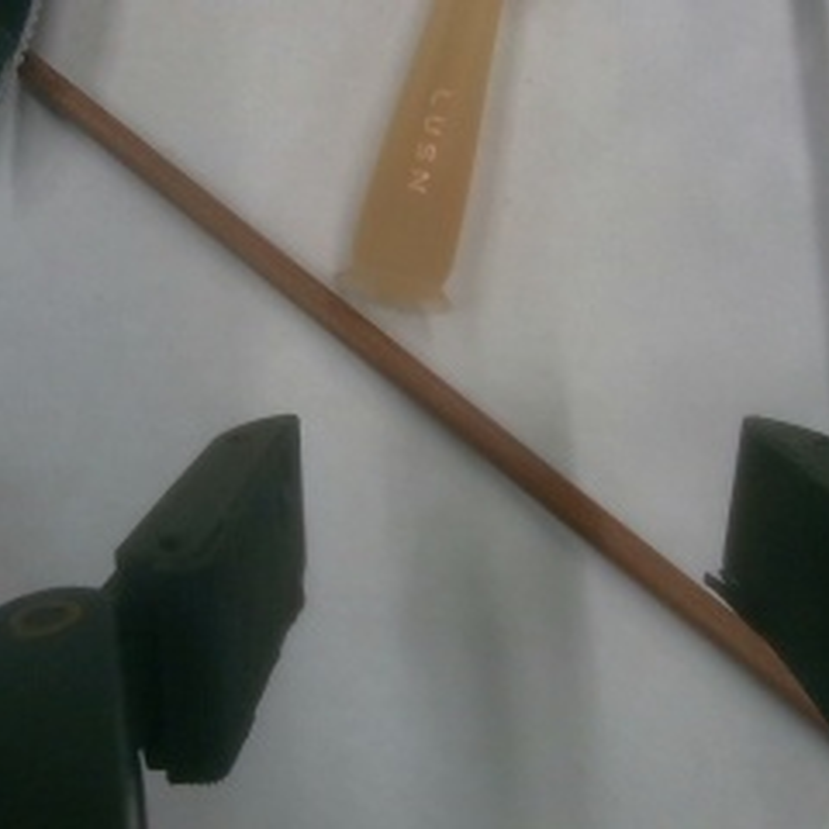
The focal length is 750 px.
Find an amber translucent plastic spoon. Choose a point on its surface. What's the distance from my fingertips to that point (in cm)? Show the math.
Where the fingertips would meet: pixel (507, 458), depth ≈ 11.2 cm
Amber translucent plastic spoon: pixel (409, 219), depth ≈ 12.9 cm
Ahead = object depth − fingertip depth = 12.9 − 11.2 = 1.7 cm
Right of the fingertips ≈ -1.5 cm
Down from the fingertips ≈ -4.0 cm
Straight-line distance = √(ahead² + right² + down²) = √(1.7² + (-1.5)² + (-4.0)²) = 4.6 cm
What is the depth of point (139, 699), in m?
0.068
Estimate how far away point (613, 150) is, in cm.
15.0
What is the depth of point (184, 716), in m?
0.069
